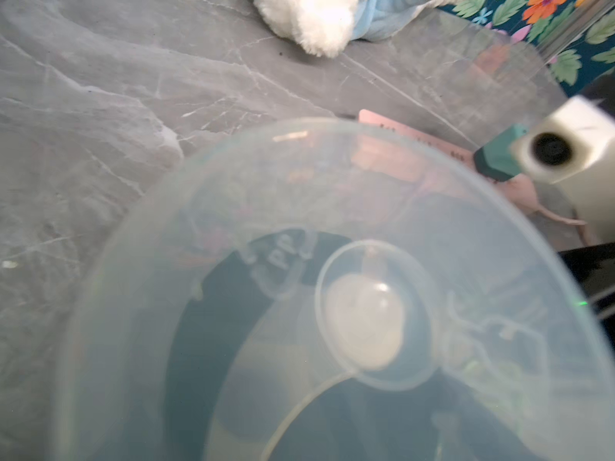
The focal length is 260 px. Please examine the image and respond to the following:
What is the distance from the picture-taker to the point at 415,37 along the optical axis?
0.401 metres

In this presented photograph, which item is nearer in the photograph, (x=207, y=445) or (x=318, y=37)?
(x=207, y=445)

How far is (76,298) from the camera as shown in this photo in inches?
5.67

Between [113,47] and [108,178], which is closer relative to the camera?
[108,178]

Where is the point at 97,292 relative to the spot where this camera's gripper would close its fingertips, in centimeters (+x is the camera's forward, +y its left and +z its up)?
(5.1, 11.9, 1.9)

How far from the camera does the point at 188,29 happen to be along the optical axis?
24.5 cm

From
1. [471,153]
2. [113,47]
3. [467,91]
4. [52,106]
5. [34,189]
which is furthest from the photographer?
[467,91]

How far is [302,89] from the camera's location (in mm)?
266

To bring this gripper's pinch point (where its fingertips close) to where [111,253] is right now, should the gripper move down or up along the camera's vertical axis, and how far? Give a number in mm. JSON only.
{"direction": "up", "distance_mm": 38}

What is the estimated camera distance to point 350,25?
0.246 meters

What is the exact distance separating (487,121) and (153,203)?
0.448 meters

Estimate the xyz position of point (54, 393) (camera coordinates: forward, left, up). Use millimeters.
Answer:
(127, 123, -74)

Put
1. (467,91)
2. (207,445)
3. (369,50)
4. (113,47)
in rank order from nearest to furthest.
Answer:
(207,445) → (113,47) → (369,50) → (467,91)

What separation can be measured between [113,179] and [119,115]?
5.0 centimetres

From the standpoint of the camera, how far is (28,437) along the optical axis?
120mm

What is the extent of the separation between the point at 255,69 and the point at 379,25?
154 mm

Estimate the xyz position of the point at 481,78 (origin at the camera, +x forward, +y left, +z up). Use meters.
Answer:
(0.430, -0.296, 0.242)

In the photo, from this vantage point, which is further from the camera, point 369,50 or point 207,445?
point 369,50

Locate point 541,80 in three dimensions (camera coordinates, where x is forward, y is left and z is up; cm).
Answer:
(52.7, -49.1, 29.3)

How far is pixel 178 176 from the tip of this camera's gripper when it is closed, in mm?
156

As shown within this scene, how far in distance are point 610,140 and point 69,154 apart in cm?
30.3

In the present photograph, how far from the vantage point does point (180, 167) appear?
0.190m

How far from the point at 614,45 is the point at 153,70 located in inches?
32.55

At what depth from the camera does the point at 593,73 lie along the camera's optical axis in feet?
1.742

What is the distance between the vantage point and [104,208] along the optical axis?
0.542 ft

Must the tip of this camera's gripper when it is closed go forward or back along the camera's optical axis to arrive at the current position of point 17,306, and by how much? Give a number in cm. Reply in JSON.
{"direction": "forward", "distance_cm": 4.0}

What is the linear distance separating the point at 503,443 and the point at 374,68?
359 mm
